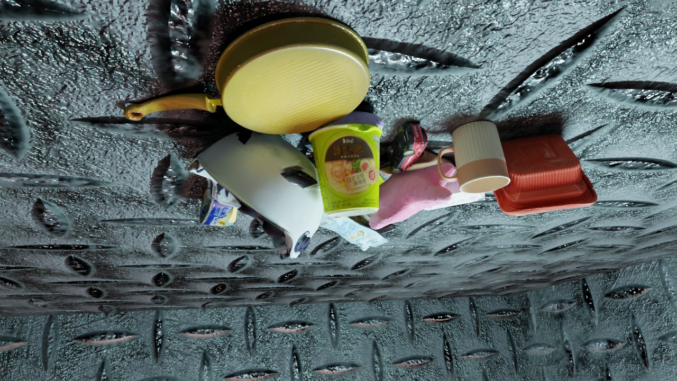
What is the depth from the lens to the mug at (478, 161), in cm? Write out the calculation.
Edge pixels: (437, 158), (505, 158)
Real span across the line of sight ≈ 11.9 cm
Apparent span = 505 − 437 = 68 px
Focal length ≈ 490 px
Depth = focal length × real span / apparent span = 490 × 11.9 / 68 = 85.8 cm
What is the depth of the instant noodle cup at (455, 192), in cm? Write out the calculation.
Edge pixels: (424, 209), (485, 197)
Real span across the line of sight ≈ 13.0 cm
Apparent span = √((485 − 424)² + (209 − 197)²) = 62 px
Depth = focal length × real span / apparent span = 490 × 13.0 / 62 = 102.7 cm
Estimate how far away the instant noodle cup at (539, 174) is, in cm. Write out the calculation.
Edge pixels: (493, 193), (596, 193)
Real span across the line of sight ≈ 18.8 cm
Apparent span = 596 − 493 = 103 px
Depth = focal length × real span / apparent span = 490 × 18.8 / 103 = 89.4 cm
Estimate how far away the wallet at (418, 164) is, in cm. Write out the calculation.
Edge pixels: (380, 171), (449, 161)
Real span across the line of sight ≈ 14.0 cm
Apparent span = √((449 − 380)² + (171 − 161)²) = 70 px
Depth = focal length × real span / apparent span = 490 × 14.0 / 70 = 98.0 cm
